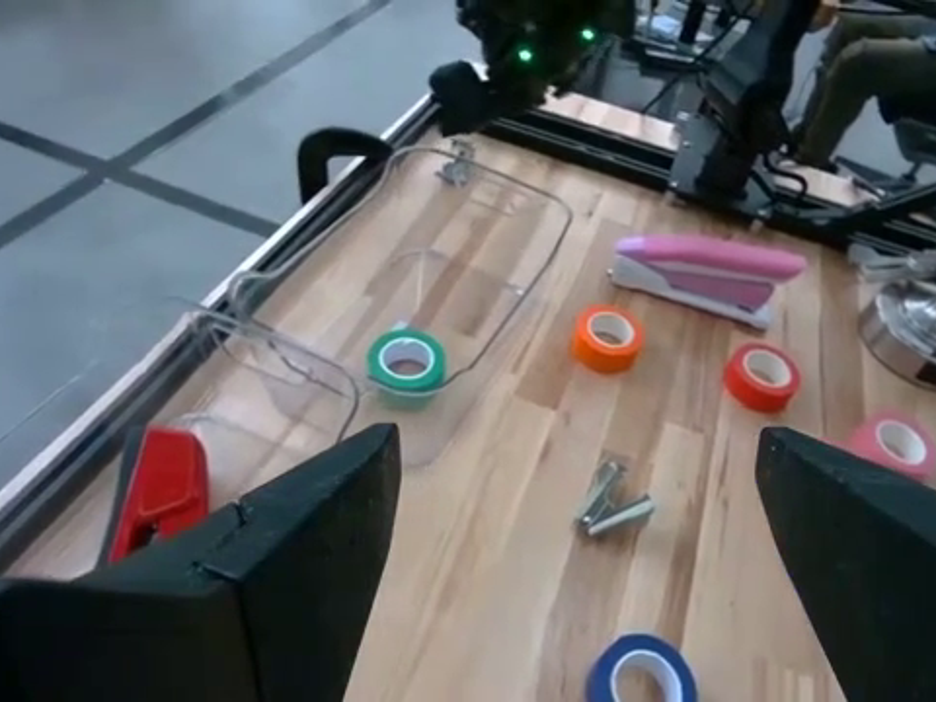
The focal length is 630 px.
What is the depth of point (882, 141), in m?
2.47
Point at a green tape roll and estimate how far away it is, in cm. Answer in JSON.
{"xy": [406, 344], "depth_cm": 50.3}
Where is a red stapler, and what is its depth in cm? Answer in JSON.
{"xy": [162, 480], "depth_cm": 37.6}
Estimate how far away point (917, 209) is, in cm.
70.6
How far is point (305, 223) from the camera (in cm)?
61.2
